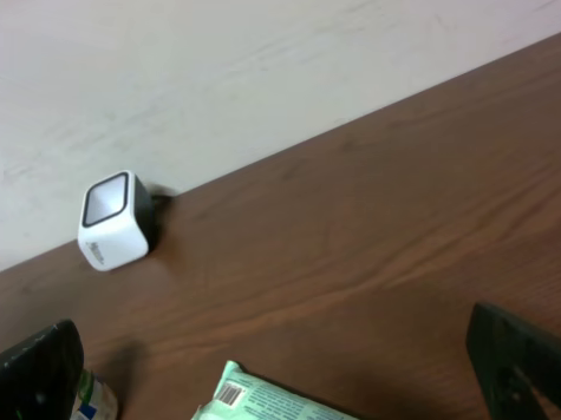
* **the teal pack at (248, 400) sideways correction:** left: 0.01 m
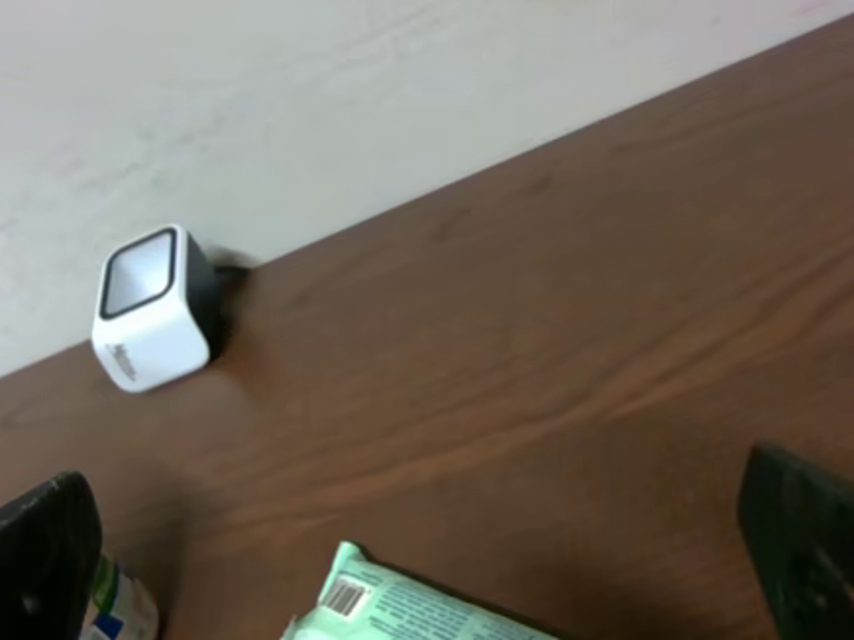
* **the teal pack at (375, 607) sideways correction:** left: 0.01 m
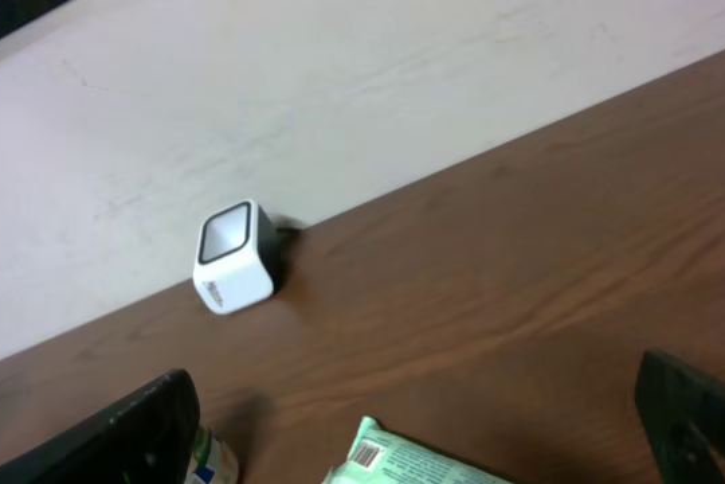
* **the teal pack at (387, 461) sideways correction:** left: 0.01 m
